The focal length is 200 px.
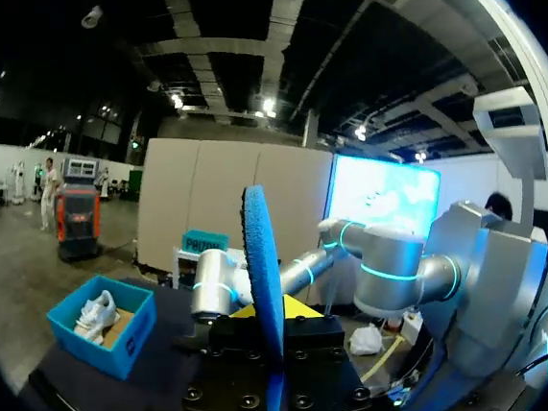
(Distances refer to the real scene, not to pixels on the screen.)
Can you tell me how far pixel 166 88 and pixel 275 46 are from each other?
4127mm

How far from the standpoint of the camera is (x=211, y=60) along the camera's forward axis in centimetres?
403.2

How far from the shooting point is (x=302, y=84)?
189.69 inches

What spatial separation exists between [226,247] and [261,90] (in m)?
5.089

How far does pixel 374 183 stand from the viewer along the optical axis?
5.668 ft

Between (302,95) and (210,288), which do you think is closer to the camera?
(210,288)

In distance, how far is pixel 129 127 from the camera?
18.349 feet

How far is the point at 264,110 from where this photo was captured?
20.695ft

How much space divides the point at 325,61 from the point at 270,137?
359.0 centimetres

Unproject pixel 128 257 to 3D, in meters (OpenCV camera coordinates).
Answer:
(-2.430, 0.821, 2.650)

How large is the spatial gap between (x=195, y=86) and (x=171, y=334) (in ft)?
22.971

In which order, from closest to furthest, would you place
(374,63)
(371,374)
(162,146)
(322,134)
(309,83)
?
1. (371,374)
2. (162,146)
3. (374,63)
4. (309,83)
5. (322,134)

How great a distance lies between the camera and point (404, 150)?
6330 millimetres

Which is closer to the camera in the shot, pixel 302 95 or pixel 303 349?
pixel 303 349

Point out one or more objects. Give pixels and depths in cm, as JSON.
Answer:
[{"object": "insole", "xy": [263, 271], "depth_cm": 6.5}]

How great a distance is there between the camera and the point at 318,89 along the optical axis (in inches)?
194.03

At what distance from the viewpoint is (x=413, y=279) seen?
0.971 ft

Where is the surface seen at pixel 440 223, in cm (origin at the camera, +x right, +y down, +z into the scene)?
(47.9, 4.3, 44.1)
